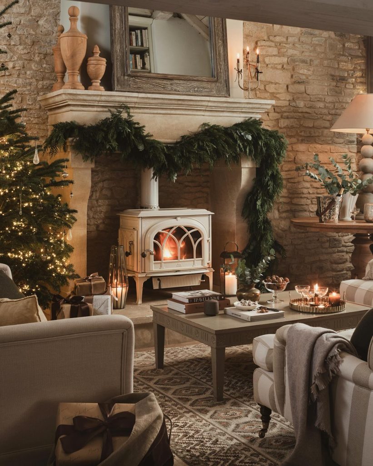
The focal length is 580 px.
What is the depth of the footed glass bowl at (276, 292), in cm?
393.4
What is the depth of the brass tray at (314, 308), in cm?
376.2
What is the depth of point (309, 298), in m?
3.83
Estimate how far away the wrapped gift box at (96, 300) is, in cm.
437.5
